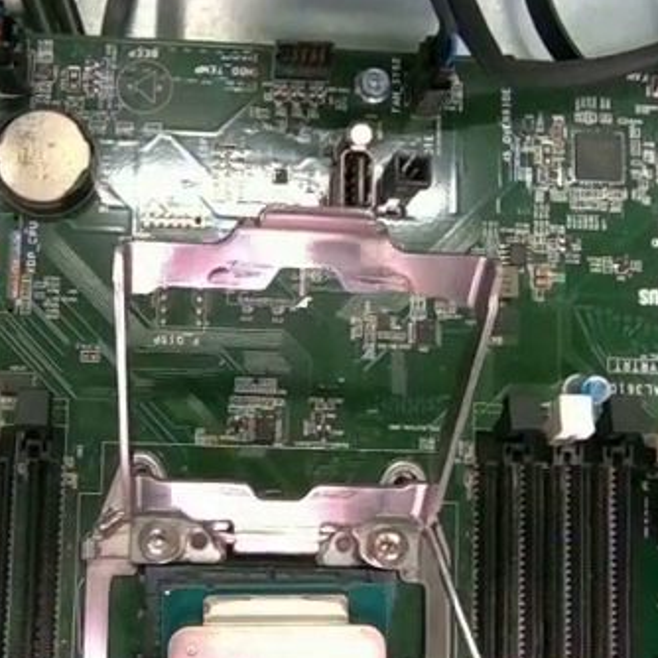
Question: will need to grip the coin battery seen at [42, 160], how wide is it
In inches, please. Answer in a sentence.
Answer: The coin battery seen at [42, 160] measures 0.9 inches across.

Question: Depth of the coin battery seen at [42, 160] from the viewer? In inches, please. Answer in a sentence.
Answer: The picture puts the coin battery seen at [42, 160] at a depth of 6.4 inches.

